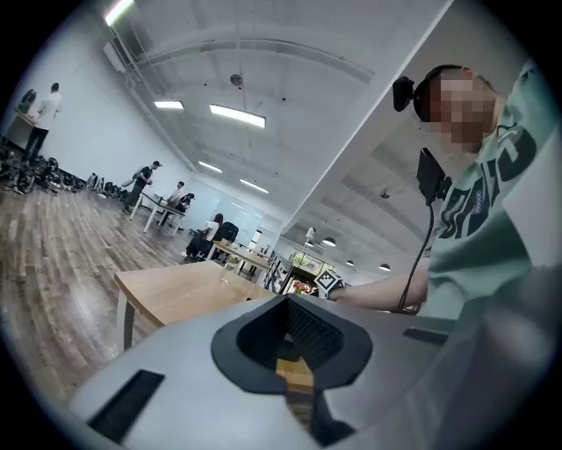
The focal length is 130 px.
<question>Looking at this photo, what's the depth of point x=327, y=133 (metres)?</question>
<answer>2.453</answer>
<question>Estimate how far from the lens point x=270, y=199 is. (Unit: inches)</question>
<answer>234.3</answer>
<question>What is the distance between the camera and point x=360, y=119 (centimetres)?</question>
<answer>182.0</answer>
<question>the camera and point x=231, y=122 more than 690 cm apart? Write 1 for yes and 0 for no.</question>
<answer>0</answer>
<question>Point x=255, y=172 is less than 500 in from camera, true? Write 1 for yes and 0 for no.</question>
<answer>1</answer>
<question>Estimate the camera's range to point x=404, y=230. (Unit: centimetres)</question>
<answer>392.8</answer>
